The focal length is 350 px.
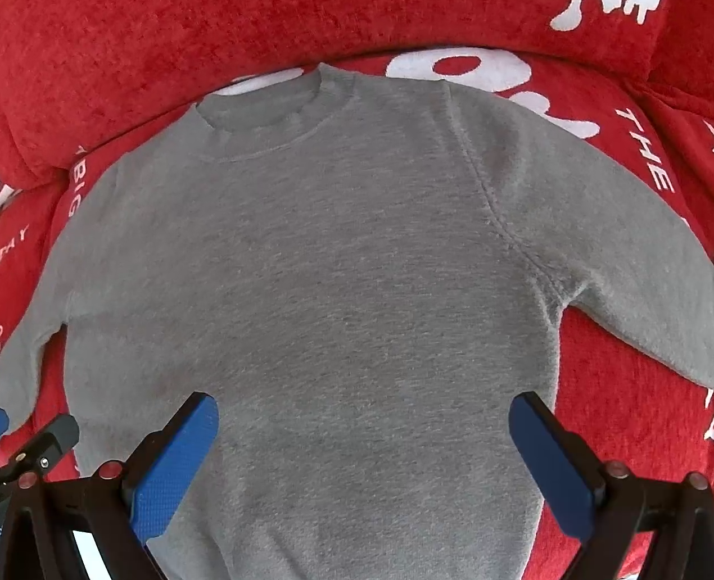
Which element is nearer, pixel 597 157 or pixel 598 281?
pixel 598 281

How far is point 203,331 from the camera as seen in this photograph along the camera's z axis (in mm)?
230

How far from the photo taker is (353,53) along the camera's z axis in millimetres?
265

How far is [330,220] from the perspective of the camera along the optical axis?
234 mm

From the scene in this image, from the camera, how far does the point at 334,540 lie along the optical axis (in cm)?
18.7

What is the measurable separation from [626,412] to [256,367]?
0.259m

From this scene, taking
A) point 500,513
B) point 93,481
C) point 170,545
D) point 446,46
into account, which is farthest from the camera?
point 446,46

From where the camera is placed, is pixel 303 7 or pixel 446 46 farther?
pixel 446 46

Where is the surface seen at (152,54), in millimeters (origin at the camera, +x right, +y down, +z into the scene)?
(-179, -206, 211)

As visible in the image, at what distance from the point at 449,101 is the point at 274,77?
0.174 metres

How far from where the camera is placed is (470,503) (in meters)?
0.179

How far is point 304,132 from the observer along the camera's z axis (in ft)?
0.845

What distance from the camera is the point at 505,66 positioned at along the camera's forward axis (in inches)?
9.89

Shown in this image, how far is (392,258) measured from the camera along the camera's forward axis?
0.722 feet

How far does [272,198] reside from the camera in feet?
0.809

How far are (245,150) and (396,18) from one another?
168mm

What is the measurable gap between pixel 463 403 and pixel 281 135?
242 mm

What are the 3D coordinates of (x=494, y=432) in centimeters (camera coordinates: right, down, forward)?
(8.3, 8.6, 18.5)

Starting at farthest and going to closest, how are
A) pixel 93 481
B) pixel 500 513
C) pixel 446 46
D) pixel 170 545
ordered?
1. pixel 446 46
2. pixel 170 545
3. pixel 500 513
4. pixel 93 481

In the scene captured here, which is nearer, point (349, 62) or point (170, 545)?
point (170, 545)

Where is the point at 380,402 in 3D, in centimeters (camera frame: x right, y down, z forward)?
(1.4, 6.7, 20.1)

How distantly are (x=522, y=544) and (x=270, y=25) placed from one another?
16.82 inches

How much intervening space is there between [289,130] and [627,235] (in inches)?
10.98
